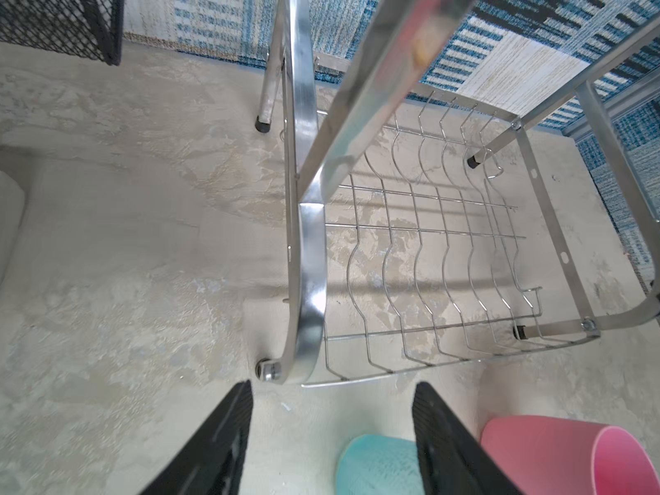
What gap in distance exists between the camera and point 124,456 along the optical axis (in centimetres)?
18.4

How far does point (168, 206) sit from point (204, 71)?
0.503 ft

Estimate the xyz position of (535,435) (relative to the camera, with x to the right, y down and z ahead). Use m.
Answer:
(0.172, 0.147, 0.234)

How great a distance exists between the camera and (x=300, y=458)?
0.22 meters

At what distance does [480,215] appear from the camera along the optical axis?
0.39m

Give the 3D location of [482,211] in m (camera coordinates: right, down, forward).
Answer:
(0.216, -0.049, 0.389)

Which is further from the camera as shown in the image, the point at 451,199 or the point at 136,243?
the point at 451,199

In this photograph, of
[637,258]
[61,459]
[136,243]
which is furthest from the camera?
[637,258]

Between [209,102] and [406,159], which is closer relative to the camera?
[209,102]

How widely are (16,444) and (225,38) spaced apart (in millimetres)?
364

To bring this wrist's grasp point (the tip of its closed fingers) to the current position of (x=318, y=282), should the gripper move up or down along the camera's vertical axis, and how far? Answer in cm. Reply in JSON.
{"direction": "up", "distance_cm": 3.6}

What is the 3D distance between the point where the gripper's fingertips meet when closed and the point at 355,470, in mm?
152

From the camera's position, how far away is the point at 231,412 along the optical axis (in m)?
0.08

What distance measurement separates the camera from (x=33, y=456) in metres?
0.17

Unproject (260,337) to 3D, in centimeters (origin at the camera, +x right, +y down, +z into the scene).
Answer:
(-5.9, 7.0, 23.4)

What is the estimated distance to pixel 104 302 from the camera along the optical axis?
0.667 feet

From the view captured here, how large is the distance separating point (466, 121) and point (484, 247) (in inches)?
8.13

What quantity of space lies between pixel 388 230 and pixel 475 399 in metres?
0.19

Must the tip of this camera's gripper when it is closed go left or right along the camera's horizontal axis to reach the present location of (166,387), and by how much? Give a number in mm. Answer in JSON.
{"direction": "left", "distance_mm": 117}

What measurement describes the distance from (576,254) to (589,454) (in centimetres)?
35.0

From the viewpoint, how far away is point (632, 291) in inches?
18.55

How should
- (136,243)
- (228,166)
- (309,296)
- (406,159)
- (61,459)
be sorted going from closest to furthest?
(309,296)
(61,459)
(136,243)
(228,166)
(406,159)

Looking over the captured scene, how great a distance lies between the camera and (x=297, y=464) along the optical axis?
0.714 feet

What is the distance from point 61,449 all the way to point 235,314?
123 millimetres

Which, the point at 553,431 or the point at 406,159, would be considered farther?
the point at 406,159

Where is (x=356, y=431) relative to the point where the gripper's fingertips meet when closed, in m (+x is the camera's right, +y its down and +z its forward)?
(0.023, 0.099, 0.145)

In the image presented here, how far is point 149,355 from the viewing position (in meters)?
0.20
